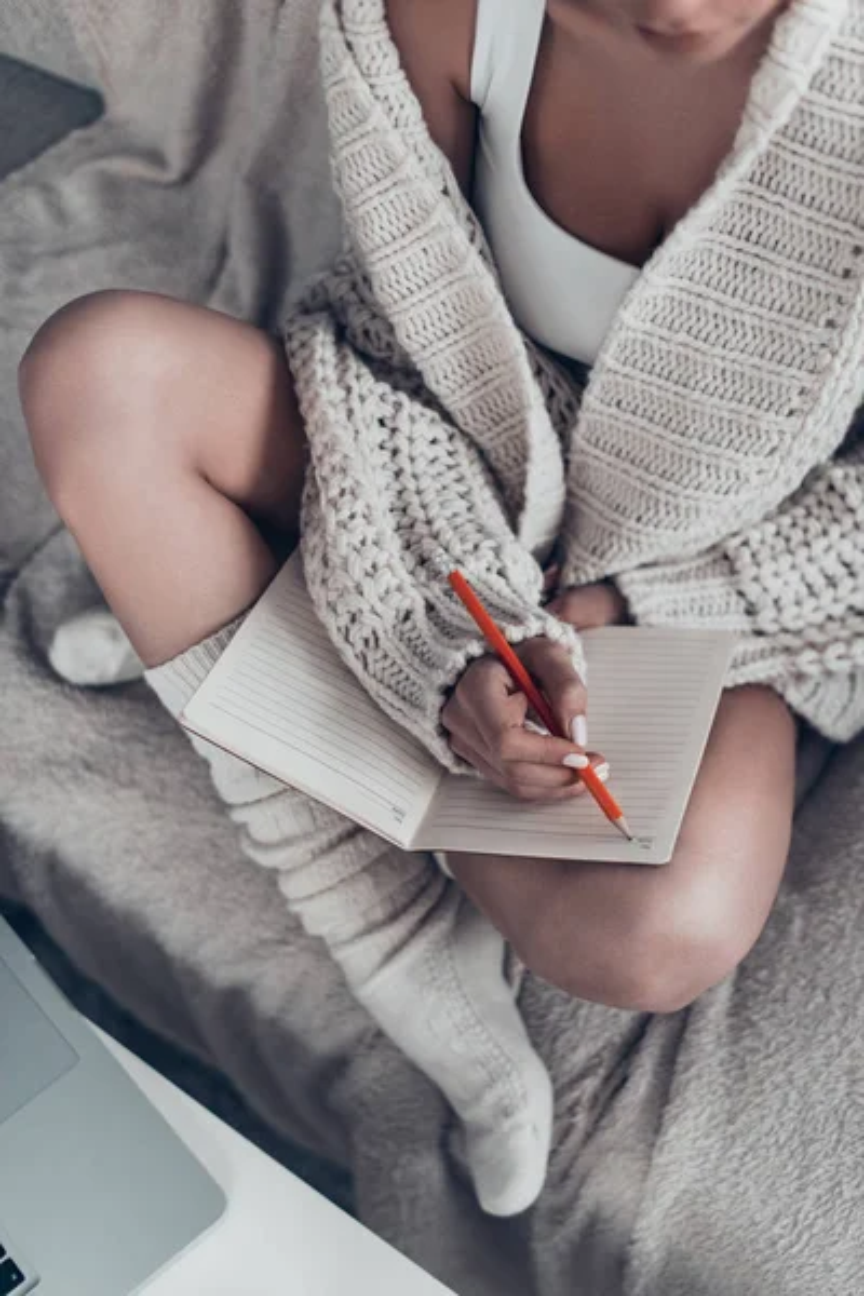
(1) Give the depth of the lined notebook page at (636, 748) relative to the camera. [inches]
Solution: 45.2
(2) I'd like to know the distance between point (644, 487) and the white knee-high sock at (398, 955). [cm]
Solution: 30.7
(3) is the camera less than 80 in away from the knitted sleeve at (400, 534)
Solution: Yes.
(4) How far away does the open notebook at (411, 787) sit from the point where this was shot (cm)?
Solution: 115.7
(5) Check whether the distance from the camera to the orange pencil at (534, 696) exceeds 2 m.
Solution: No.
